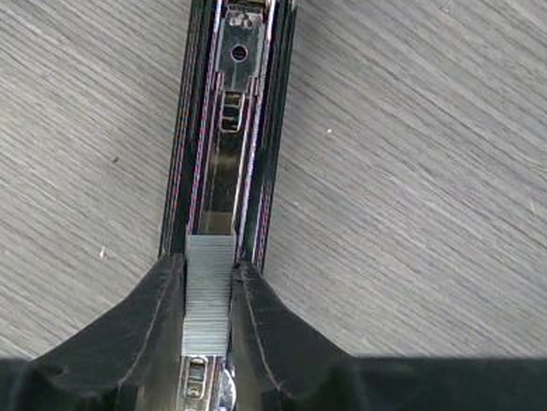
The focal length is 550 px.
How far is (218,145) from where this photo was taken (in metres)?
0.151

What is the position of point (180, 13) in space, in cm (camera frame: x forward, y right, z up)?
(16.8, -2.9, 5.9)

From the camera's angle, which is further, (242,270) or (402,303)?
(402,303)

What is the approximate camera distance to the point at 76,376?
70mm

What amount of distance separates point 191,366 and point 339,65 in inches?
4.02

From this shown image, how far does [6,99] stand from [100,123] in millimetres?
31

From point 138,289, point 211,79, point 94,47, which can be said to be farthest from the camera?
point 94,47

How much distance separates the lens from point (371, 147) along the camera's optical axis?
0.181 meters

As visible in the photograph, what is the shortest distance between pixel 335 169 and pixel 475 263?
0.058m

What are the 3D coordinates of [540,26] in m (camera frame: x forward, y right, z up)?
(0.178, 0.082, 0.055)

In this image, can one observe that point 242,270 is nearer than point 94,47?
Yes

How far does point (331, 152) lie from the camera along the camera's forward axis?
0.591ft

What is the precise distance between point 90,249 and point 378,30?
11.7 centimetres

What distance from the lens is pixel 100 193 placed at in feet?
0.580

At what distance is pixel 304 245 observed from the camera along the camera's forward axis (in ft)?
0.609

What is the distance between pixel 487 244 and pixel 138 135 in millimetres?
120

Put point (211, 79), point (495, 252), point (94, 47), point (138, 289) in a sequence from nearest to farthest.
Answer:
point (138, 289) < point (211, 79) < point (94, 47) < point (495, 252)

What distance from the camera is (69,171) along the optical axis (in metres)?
0.175

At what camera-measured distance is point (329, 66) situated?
175mm

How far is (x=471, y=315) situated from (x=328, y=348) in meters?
0.123

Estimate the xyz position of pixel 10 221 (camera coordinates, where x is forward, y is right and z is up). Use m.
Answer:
(0.176, -0.088, -0.005)

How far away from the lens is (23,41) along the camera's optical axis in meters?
0.166
